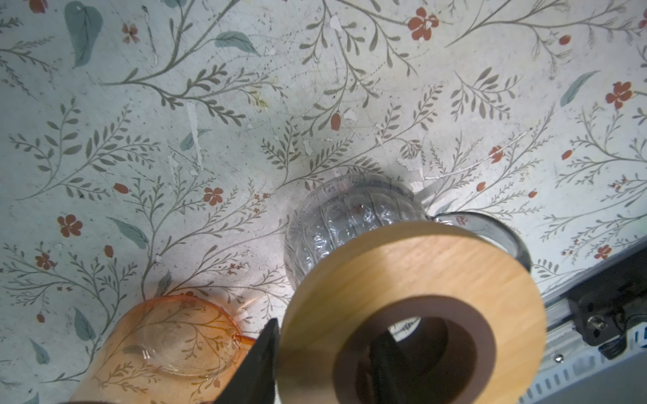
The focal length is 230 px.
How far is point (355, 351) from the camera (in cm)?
7.6
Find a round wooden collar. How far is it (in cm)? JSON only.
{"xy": [416, 268], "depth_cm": 7.0}
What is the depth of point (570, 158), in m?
0.182
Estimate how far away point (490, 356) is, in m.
0.083
